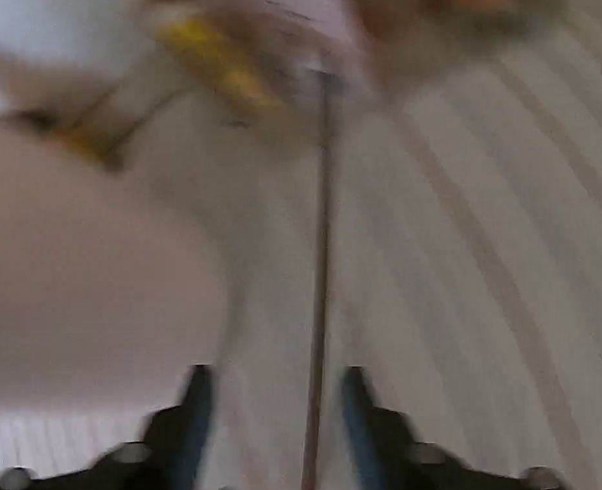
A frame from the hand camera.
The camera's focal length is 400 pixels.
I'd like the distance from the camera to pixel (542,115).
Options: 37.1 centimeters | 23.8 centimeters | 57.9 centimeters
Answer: 23.8 centimeters
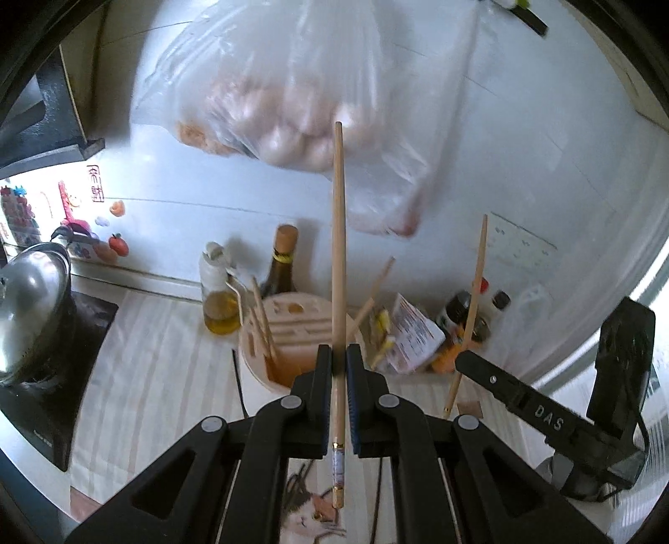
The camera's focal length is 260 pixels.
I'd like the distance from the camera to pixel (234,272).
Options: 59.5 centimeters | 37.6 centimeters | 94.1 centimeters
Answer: 37.6 centimeters
